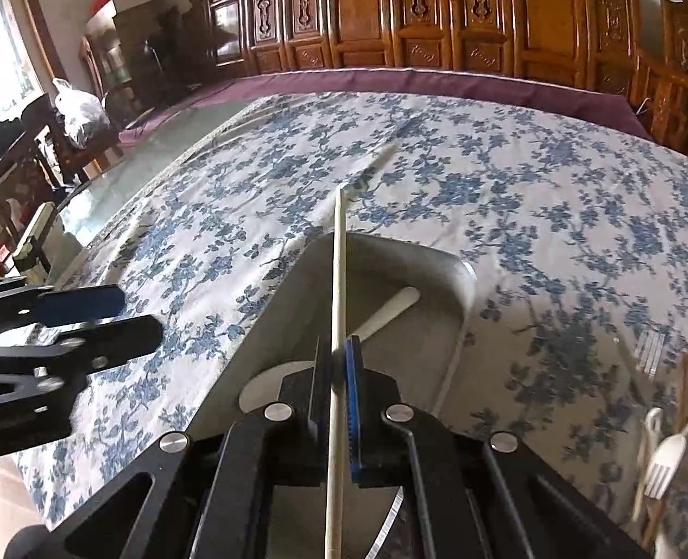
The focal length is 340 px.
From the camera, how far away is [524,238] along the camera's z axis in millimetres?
283

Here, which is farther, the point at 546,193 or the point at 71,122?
the point at 71,122

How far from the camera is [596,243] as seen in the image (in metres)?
0.261

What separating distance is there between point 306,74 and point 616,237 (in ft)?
4.052

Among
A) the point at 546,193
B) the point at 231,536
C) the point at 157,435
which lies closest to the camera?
the point at 231,536

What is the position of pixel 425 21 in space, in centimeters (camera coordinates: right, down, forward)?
(29.6, -90.4, 89.5)

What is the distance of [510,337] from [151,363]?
30.1 centimetres

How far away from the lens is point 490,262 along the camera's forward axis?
273mm

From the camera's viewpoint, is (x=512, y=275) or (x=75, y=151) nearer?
(x=512, y=275)

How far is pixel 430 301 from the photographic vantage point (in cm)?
24.6

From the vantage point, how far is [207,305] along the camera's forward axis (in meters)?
0.296

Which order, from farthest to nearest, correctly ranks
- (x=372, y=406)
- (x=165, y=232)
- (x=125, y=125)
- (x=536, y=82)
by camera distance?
(x=125, y=125)
(x=536, y=82)
(x=165, y=232)
(x=372, y=406)

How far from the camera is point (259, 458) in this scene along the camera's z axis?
2.50 inches

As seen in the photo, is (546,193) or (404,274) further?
(546,193)

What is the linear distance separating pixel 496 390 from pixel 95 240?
55.7 centimetres

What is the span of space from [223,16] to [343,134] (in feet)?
4.701

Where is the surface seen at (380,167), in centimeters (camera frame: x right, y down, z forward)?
(4.5, -13.6, 39.2)

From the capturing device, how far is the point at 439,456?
0.211 ft

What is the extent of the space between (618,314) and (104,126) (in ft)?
6.549

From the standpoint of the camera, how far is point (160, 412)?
229mm

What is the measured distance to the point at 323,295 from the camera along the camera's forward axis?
0.263 m

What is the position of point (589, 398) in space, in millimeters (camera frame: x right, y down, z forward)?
(174, 86, 179)

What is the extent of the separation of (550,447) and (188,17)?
2119 mm
